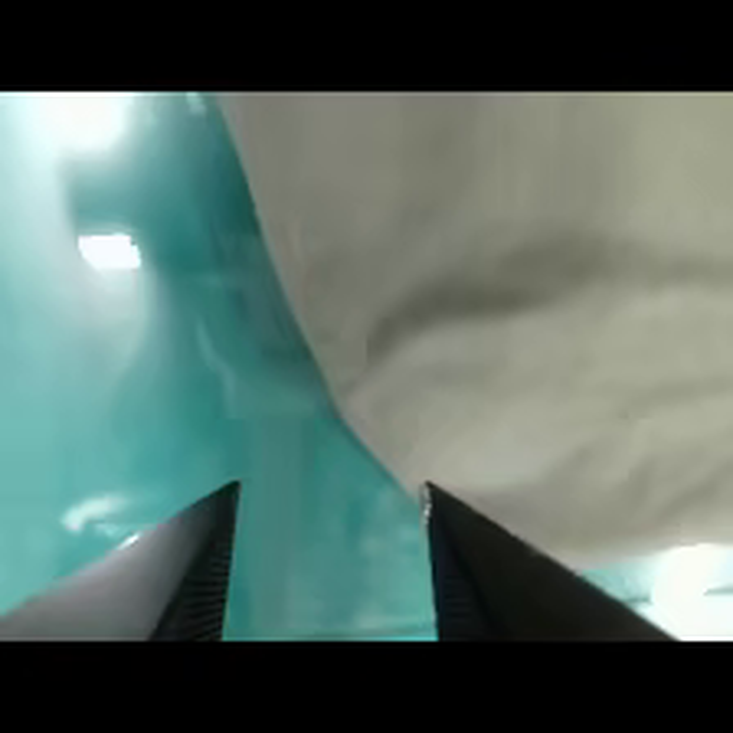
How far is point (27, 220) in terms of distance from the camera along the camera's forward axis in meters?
0.209

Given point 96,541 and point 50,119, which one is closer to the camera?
point 50,119

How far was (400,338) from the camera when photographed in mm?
243

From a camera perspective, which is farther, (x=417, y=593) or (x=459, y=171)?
(x=417, y=593)

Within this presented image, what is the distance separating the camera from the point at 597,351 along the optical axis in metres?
0.261

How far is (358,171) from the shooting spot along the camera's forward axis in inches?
8.37

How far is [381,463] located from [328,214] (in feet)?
0.306

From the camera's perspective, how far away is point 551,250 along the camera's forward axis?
9.32 inches

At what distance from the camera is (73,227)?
21.2cm

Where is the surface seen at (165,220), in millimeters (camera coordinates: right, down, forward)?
(-48, -43, 214)

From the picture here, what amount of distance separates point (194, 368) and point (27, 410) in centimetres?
5.2

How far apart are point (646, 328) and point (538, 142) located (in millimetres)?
79

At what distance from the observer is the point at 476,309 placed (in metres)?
0.243

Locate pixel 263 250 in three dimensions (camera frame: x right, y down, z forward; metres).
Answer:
(-0.022, -0.037, 0.224)

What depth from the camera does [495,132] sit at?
0.703 ft

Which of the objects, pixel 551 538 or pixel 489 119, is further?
pixel 551 538

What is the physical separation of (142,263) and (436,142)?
0.088 metres

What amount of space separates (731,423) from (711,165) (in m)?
0.104

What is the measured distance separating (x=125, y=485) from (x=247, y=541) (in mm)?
49

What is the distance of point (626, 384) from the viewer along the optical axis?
0.888 feet

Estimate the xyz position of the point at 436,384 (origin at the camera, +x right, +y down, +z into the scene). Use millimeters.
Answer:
(31, 2, 256)
